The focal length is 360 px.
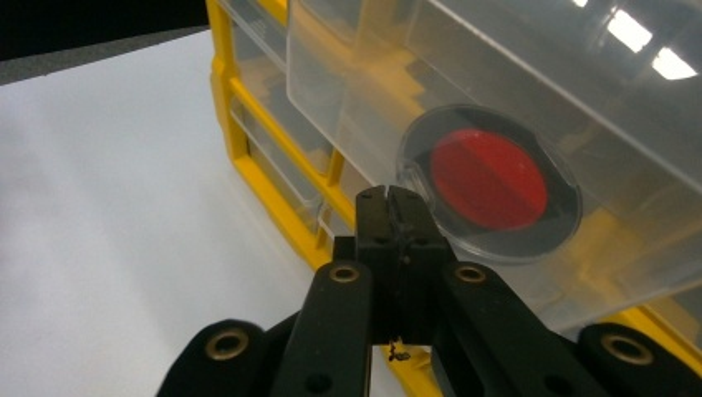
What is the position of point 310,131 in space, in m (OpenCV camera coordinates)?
(-0.025, -0.041, 0.223)

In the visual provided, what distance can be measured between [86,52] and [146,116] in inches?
39.93

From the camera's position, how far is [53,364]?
259mm

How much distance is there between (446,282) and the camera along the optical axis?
71mm

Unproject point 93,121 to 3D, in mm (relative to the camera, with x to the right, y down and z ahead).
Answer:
(-273, -81, 380)

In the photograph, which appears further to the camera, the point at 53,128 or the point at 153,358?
the point at 53,128

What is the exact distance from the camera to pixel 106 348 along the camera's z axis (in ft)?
0.883

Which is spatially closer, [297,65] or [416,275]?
[416,275]

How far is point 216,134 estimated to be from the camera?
1.297 feet

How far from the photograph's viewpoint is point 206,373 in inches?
2.03

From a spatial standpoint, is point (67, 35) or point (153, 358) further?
point (67, 35)

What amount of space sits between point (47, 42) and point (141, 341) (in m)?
1.211

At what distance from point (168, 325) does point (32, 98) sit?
30.2cm

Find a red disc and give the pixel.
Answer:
(487,177)

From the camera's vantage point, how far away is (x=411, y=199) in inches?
4.24

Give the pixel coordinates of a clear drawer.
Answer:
(495, 123)

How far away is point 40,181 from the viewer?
334 millimetres

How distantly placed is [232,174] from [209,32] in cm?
24.6

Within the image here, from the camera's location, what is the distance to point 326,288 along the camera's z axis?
69mm
